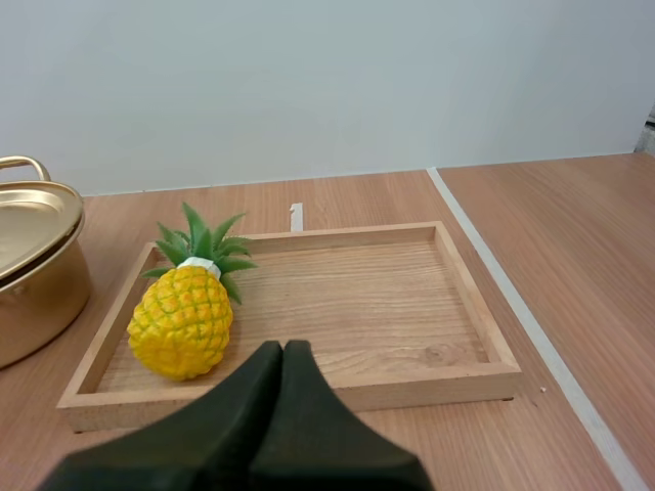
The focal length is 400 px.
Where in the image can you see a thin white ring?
[200,264]

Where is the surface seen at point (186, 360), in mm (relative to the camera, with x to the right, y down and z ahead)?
(-81, 63, 223)

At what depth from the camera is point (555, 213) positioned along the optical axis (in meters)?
0.393

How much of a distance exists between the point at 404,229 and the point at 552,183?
0.217 meters

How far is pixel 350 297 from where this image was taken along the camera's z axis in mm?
301

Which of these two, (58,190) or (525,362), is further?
(58,190)

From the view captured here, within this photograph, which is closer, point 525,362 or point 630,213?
point 525,362

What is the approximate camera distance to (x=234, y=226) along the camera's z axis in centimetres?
40.8

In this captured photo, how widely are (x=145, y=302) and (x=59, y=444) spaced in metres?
0.098

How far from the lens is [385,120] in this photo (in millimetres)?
447

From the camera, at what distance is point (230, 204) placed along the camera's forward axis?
0.446 metres

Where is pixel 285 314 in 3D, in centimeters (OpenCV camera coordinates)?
(-3.3, 4.7, 29.0)

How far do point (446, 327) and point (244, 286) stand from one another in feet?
0.515

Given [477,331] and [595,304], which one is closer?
[477,331]

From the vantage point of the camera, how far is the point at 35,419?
0.241 m

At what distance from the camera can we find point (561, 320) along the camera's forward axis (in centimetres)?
28.0

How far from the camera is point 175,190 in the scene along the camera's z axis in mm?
478

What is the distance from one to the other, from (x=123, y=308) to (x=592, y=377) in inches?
12.45
